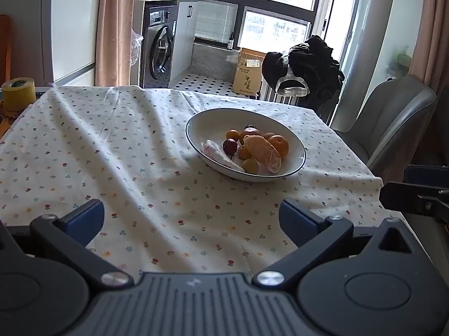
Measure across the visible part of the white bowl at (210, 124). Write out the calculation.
Actual span: about 20.4 cm
Edge pixels: (186, 130), (304, 160)
Span in the image = sqrt((304 - 186)^2 + (160 - 130)^2) = 122 px
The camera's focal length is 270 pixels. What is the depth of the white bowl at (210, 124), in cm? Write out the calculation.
Distance from the camera = focal length * actual span / span in the image = 270 * 20.4 / 122 = 45.1 cm
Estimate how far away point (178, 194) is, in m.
0.36
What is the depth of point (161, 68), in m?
2.12
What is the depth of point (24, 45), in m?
0.91
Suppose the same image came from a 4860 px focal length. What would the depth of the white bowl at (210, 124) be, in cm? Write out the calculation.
Distance from the camera = focal length * actual span / span in the image = 4860 * 20.4 / 122 = 812.7 cm
